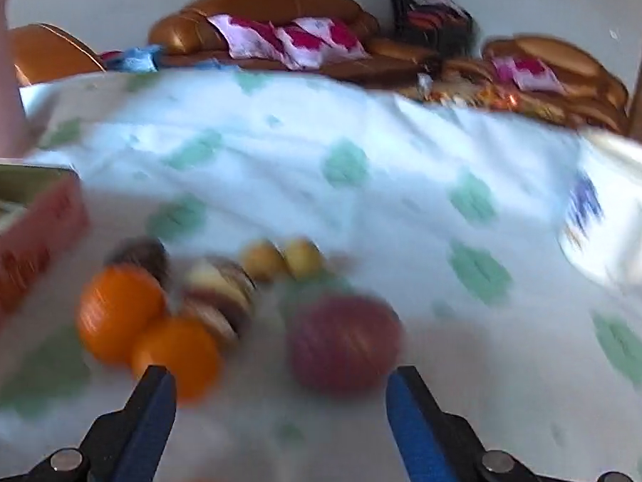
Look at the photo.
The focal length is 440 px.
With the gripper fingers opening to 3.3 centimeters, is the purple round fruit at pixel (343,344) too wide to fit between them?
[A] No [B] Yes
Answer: B
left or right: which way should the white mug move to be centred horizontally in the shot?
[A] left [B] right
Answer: A
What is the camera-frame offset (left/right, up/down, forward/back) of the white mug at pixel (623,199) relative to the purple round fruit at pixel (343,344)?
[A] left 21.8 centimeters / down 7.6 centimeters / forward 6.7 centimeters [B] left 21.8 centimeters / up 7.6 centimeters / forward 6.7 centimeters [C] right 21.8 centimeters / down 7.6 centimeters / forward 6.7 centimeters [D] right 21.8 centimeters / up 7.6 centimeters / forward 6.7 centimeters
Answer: D
